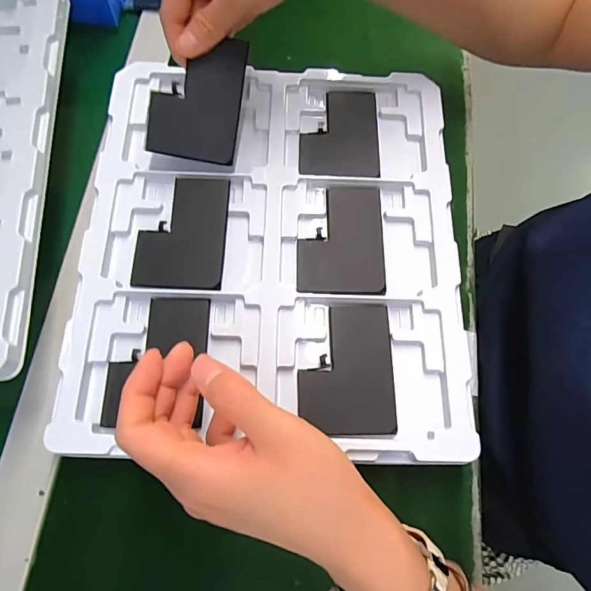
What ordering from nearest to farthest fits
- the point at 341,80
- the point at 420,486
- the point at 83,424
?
the point at 83,424 → the point at 420,486 → the point at 341,80

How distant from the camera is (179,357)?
0.230 metres

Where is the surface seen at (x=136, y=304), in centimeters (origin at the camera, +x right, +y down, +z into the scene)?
(-11.5, 0.6, 30.3)

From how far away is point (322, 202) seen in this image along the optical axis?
34.2 centimetres

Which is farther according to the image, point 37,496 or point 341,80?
point 341,80

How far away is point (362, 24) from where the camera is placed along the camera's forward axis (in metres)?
0.413

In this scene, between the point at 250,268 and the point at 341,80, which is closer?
the point at 250,268

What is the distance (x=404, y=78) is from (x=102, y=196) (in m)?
0.273

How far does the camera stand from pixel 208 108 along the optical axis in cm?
32.9

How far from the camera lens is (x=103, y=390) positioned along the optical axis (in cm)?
28.5

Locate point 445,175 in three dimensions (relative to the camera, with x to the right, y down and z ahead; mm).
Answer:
(122, -97, 340)

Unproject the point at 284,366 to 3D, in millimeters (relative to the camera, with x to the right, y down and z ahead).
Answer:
(-8, 50, 293)

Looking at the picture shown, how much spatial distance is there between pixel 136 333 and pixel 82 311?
0.041m

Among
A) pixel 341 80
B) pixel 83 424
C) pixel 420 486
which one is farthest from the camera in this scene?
pixel 341 80

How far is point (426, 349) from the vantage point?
11.81 inches

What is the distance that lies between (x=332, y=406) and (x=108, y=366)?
15.7cm

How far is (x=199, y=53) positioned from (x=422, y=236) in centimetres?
21.3

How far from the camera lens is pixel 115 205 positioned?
32.3cm

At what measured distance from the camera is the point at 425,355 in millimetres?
299

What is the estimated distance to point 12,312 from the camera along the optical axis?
0.837 feet

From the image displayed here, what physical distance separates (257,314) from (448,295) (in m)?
0.140

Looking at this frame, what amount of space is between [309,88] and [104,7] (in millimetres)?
222

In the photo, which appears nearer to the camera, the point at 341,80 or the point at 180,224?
the point at 180,224
